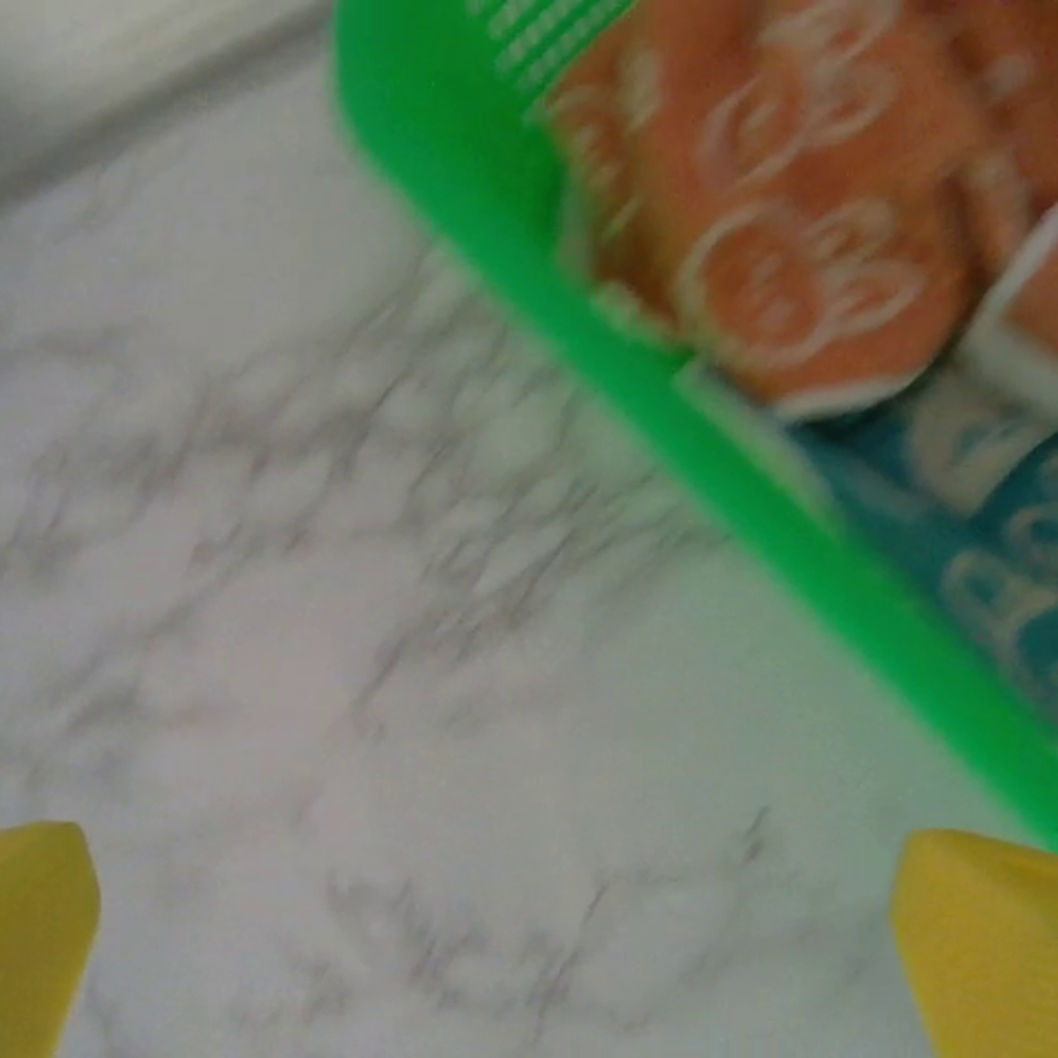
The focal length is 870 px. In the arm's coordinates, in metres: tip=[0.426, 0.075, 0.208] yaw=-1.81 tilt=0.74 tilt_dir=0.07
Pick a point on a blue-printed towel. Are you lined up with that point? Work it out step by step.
Blue-printed towel: at (1041, 574)
Going straight down, the gripper lands at: (660, 806)
Error right in the image: about 0.111 m
Error up in the image: about 0.064 m
Image right, in the arm's axes = (cos(yaw), sin(yaw)) = (cos(-1.81), sin(-1.81)) = (-0.237, -0.972)
Image up, in the arm's axes = (-sin(yaw), cos(yaw)) = (0.972, -0.237)
Move = error right * image right + error up * image up = 0.111 * (-0.237, -0.972) + 0.064 * (0.972, -0.237) = (0.036, -0.123) m
Target = tip + move = (0.426, 0.075) + (0.036, -0.123) = (0.462, -0.048) m
Length of the move = sqrt(0.036^2 + (-0.123)^2) = 0.128 m
Lined up (within 0.02 m)? 0.128 >= 0.02, so no
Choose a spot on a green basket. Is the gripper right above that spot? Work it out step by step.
Green basket: at (512, 265)
Going straight down, the gripper lands at: (660, 806)
Error right in the image: about -0.021 m
Error up in the image: about 0.132 m
Image right, in the arm's axes = (cos(yaw), sin(yaw)) = (cos(-1.81), sin(-1.81)) = (-0.237, -0.972)
Image up, in the arm's axes = (-sin(yaw), cos(yaw)) = (0.972, -0.237)
Move = error right * image right + error up * image up = -0.021 * (-0.237, -0.972) + 0.132 * (0.972, -0.237) = (0.133, -0.011) m
Target = tip + move = (0.426, 0.075) + (0.133, -0.011) = (0.559, 0.064) m
Length of the move = sqrt(0.133^2 + (-0.011)^2) = 0.133 m
Lined up (within 0.02 m)? 0.133 >= 0.02, so no
